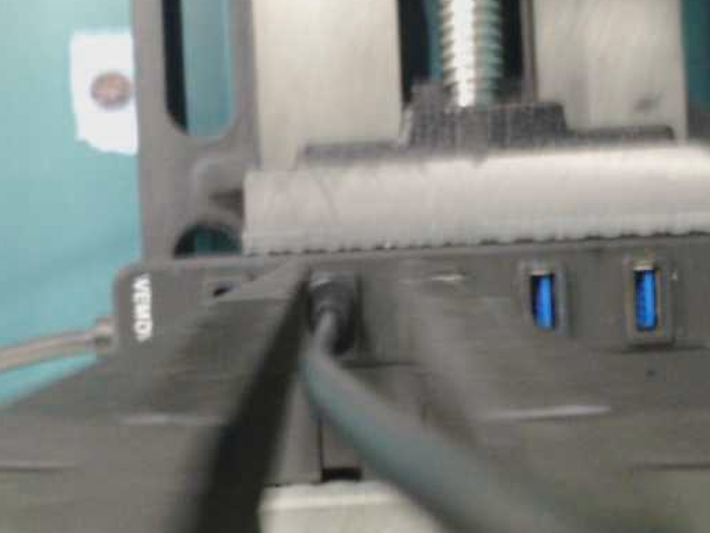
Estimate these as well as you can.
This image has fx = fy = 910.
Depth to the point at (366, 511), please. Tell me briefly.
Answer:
I'd say 0.186 m.
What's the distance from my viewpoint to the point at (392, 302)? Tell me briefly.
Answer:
It's 0.182 m away.
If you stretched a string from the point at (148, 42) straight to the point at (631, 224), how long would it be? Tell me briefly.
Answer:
Approximately 0.124 m.
